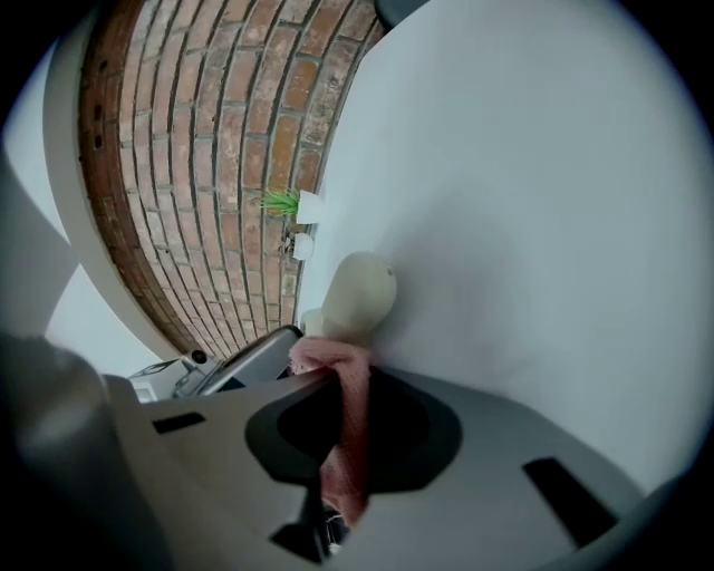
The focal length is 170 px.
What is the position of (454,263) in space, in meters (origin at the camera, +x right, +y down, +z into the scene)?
(0.040, -0.007, 0.063)

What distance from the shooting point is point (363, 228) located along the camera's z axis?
144 millimetres

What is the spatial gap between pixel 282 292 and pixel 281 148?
0.452 metres

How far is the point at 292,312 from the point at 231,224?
1.393ft

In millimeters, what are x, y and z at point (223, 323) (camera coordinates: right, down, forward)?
(-586, 187, 620)

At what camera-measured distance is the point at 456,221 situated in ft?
0.202

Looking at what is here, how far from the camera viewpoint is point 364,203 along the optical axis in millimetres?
145

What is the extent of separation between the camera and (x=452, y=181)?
0.062 m

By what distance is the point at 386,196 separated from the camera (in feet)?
0.365

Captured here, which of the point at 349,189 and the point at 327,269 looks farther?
the point at 327,269

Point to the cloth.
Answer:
(348, 429)

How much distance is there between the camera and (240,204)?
33.7 centimetres

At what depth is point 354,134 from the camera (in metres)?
0.181

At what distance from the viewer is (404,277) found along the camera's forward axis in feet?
0.302

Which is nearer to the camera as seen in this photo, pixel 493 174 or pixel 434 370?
pixel 493 174

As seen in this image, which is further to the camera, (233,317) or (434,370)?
(233,317)

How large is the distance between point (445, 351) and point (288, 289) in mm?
586

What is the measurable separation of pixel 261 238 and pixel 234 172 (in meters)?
0.180
